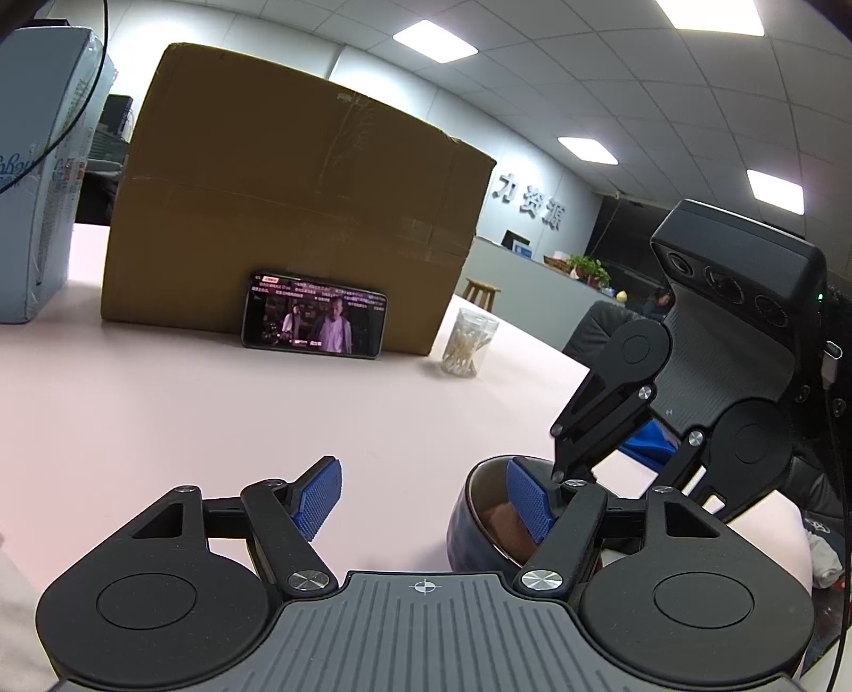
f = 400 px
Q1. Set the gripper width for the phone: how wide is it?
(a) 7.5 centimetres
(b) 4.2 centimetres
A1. a

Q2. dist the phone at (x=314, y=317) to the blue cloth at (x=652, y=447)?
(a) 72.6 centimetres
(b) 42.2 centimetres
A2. b

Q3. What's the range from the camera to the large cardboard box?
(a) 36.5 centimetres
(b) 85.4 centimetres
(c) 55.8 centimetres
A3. a

